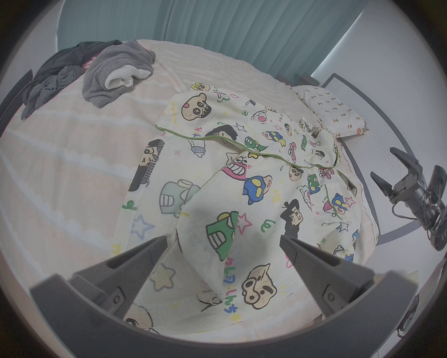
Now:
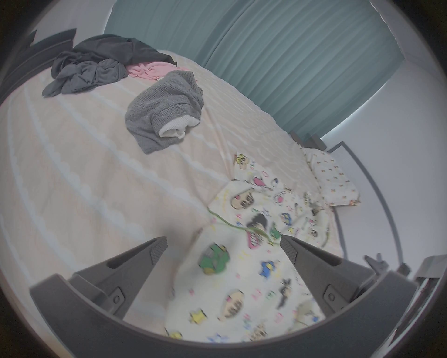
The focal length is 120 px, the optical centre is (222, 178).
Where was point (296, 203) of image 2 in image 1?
[286, 124]
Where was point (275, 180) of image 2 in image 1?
[250, 101]
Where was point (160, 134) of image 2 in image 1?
[107, 86]
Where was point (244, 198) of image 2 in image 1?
[195, 105]
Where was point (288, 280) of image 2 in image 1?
[294, 203]
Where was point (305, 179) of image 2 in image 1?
[299, 110]
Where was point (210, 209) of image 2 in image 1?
[158, 126]
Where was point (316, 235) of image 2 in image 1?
[322, 155]
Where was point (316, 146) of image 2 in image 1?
[308, 83]
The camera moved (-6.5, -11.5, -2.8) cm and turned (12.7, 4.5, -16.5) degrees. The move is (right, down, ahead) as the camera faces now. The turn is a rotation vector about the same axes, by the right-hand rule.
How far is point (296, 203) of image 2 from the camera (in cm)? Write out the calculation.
Same point in image 1: (286, 124)
Lens distortion: too large to triangulate
Estimated depth ~ 37.2 cm
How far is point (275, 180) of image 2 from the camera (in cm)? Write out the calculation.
Same point in image 1: (250, 101)
Lens distortion: too large to triangulate
Estimated depth ~ 35.8 cm
